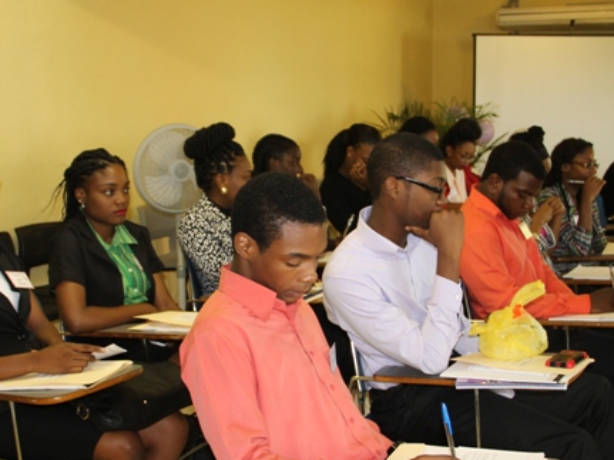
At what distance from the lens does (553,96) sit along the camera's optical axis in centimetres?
939

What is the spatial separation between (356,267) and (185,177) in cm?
256

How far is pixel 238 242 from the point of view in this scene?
184cm

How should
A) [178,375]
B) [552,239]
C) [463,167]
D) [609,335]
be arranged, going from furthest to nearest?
[463,167] → [552,239] → [609,335] → [178,375]

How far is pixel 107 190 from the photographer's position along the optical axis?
322 centimetres

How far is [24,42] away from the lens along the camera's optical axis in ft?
16.1

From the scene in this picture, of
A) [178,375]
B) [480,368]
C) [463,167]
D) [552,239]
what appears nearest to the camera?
[480,368]

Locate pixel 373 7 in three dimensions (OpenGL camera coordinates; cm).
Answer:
(69, 228, -884)

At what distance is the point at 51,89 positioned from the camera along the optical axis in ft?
16.7

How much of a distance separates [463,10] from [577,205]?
6.07 m

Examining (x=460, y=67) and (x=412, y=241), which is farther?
(x=460, y=67)

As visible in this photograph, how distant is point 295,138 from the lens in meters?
7.48

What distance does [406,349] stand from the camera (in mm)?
2343

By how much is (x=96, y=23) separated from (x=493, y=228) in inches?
127

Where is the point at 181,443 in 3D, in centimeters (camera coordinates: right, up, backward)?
(-40, -67, -269)

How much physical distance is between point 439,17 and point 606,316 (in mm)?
8043

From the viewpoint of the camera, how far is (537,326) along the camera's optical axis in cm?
251

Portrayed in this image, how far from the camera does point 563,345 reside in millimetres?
3312

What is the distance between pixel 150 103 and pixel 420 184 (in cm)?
360

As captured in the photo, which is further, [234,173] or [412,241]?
[234,173]

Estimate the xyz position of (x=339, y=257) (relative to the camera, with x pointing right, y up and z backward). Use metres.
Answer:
(0.10, -0.08, -2.51)

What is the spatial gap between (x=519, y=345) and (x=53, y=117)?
3529mm
